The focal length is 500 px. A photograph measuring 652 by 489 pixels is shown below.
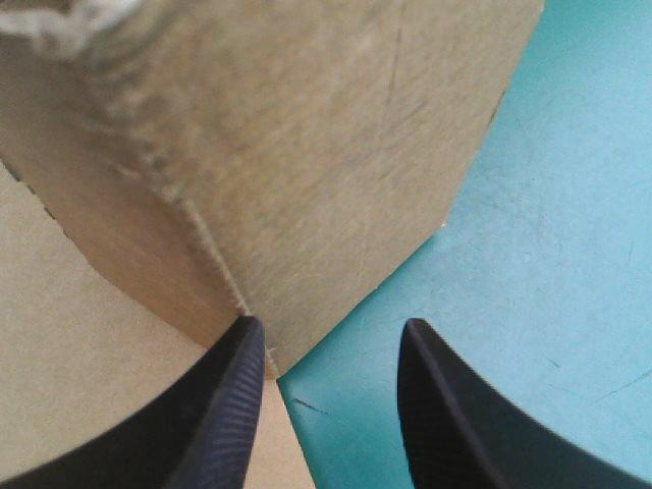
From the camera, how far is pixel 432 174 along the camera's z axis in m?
0.161

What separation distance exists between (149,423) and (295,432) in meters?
0.155

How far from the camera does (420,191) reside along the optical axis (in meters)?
0.164

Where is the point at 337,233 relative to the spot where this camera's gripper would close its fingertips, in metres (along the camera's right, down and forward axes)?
(0.002, -0.029, 0.014)

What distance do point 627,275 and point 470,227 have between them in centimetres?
7.2

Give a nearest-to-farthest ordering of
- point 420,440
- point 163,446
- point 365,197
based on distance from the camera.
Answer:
point 163,446 → point 420,440 → point 365,197

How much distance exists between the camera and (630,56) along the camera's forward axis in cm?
26.7

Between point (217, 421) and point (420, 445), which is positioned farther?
point (420, 445)

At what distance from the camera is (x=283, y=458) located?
0.698ft

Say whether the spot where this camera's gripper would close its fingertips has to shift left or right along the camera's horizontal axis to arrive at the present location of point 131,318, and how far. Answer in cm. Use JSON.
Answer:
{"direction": "left", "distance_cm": 9.1}

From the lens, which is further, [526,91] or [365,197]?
[526,91]

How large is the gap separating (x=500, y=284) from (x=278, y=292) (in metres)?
0.135

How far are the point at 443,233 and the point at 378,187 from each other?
11.6cm

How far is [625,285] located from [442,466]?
18.8 centimetres

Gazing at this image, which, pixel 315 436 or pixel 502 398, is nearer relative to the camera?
pixel 502 398

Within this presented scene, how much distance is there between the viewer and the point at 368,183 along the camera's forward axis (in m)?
0.127

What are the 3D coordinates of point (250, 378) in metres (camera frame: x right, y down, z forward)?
(-0.015, 0.032, 0.103)

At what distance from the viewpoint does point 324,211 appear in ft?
0.393

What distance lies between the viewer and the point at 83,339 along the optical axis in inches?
9.21

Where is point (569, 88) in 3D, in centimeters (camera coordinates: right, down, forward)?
(12.7, -6.9, 26.3)

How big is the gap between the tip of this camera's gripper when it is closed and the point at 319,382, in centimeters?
10.8

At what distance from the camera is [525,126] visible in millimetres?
257

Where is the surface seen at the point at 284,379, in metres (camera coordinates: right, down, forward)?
(-0.018, 0.070, 0.223)

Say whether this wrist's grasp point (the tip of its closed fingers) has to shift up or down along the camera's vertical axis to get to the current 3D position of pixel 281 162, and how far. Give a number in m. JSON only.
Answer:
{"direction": "up", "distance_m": 0.043}

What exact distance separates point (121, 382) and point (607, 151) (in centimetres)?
25.5

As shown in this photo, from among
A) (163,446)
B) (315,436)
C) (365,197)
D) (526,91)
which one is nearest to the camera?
(163,446)

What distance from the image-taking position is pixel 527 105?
0.261 metres
